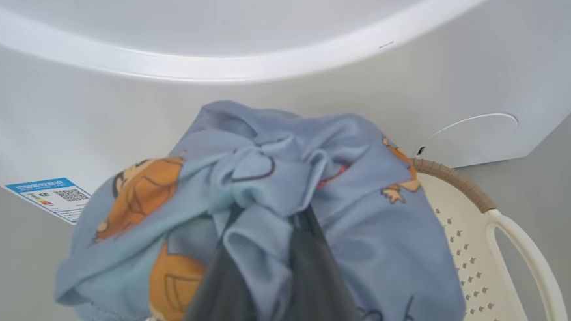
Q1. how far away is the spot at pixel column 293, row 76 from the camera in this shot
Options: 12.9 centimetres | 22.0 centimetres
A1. 22.0 centimetres

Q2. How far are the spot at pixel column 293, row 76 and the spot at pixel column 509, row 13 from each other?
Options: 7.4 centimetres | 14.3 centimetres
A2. 14.3 centimetres

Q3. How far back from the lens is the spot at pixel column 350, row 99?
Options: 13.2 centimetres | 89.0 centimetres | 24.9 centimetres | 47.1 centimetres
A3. 24.9 centimetres

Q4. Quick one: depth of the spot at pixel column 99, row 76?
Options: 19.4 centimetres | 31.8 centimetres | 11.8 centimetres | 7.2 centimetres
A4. 19.4 centimetres

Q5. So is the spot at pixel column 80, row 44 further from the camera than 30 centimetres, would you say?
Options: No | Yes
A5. No

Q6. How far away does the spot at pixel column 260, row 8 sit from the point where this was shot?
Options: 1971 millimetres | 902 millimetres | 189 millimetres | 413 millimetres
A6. 189 millimetres

